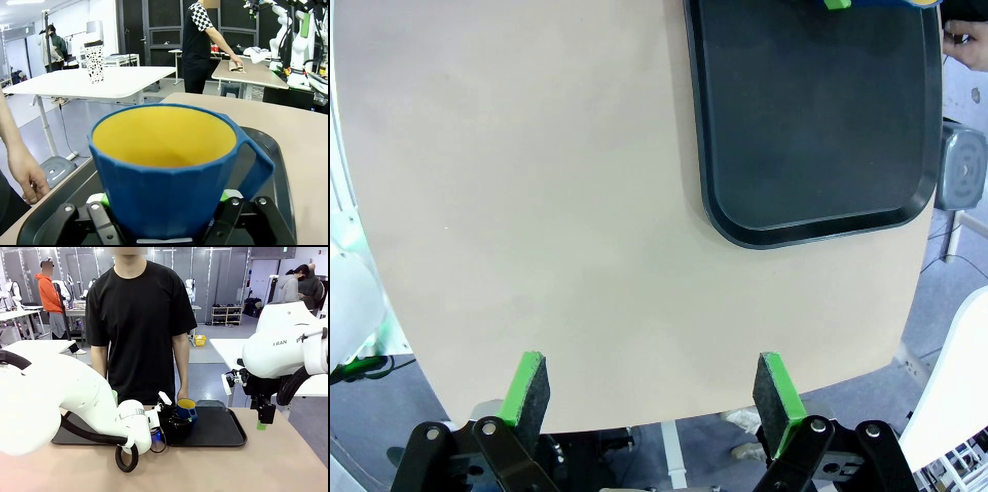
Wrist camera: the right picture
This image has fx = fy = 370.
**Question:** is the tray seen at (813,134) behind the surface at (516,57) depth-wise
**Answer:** yes

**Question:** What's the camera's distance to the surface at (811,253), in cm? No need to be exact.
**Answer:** 34 cm

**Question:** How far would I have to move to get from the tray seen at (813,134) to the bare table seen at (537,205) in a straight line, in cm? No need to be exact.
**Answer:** 24 cm

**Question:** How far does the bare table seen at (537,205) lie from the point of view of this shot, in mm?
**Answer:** 290 mm

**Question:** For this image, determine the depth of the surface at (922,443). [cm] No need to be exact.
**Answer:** 61 cm

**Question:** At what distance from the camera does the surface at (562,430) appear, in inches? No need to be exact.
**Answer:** 16 in

